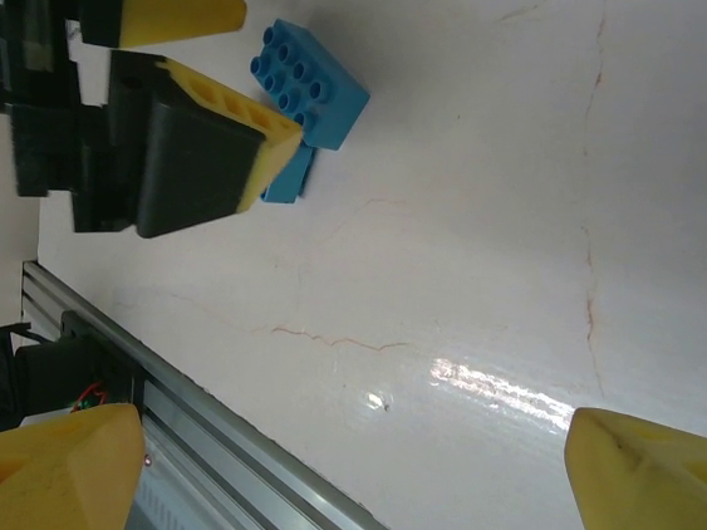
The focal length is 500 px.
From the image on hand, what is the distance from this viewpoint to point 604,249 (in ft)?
0.510

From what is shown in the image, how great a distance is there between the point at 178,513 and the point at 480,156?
1.135ft

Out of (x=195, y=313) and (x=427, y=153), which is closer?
(x=427, y=153)

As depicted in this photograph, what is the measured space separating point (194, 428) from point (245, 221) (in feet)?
0.532

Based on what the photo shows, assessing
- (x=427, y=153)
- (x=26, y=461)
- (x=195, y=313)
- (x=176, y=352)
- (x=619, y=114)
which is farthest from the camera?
(x=176, y=352)

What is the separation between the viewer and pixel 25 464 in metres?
0.069

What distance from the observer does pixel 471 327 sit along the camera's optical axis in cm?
19.1

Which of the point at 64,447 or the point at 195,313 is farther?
the point at 195,313

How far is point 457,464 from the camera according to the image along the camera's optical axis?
0.648ft

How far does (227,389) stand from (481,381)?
18.5 centimetres

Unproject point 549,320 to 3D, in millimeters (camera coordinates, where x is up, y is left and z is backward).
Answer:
(-19, -67, -169)

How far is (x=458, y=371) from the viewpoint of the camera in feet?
0.640

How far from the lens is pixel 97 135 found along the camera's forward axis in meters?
0.149

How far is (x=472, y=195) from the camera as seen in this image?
188 millimetres

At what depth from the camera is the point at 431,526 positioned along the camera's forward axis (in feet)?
0.682

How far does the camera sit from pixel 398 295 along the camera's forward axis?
0.215 meters

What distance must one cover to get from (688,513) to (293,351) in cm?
21.9

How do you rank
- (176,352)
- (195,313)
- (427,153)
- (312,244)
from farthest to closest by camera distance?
1. (176,352)
2. (195,313)
3. (312,244)
4. (427,153)

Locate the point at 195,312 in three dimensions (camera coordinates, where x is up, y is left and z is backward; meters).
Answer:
(-0.033, 0.110, -0.343)

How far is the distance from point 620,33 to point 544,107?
3.0 centimetres

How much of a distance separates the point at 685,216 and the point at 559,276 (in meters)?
0.040

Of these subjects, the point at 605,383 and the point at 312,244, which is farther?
the point at 312,244

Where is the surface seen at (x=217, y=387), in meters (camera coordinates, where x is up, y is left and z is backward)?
(-0.081, 0.089, -0.325)
